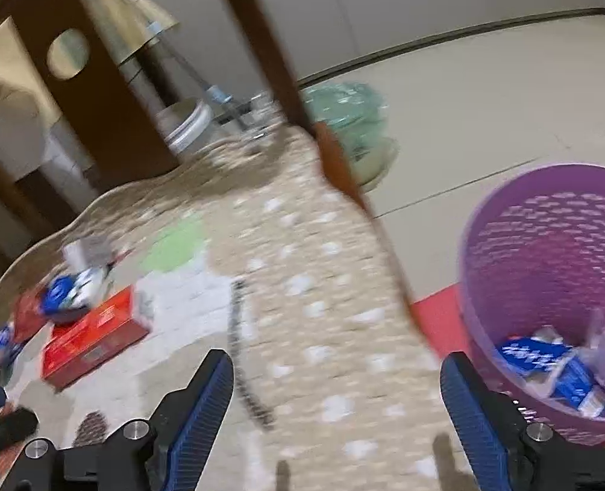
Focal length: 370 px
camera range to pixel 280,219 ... 30.7 centimeters
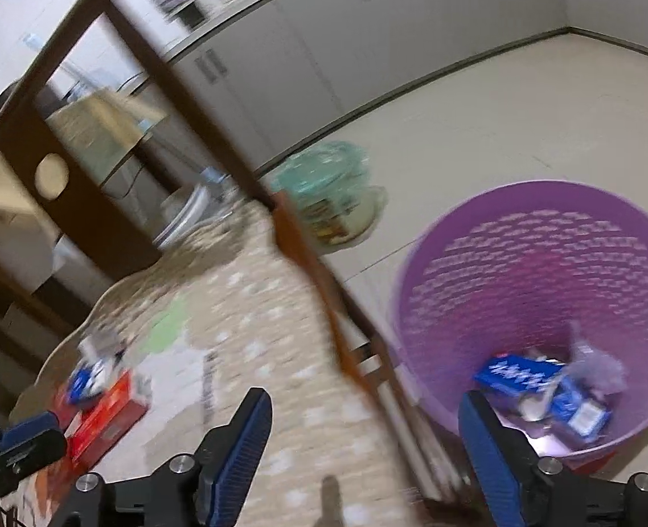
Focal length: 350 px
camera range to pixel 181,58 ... 121.3 centimeters
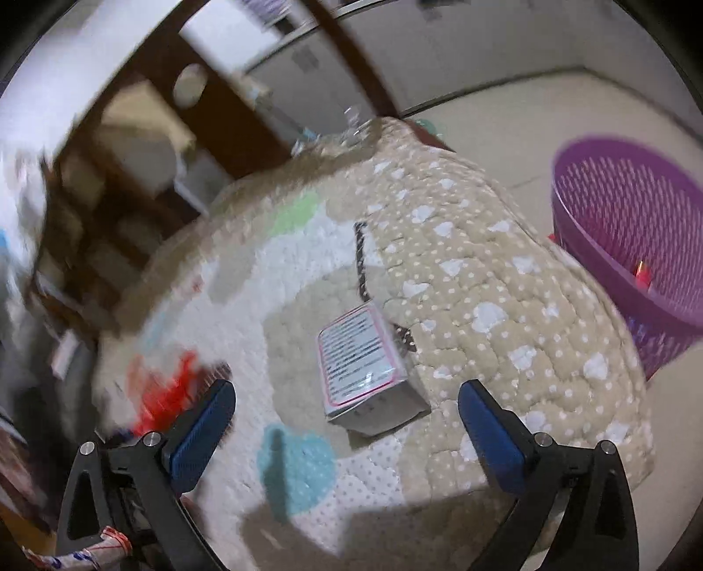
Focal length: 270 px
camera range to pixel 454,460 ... 8.9 centimeters
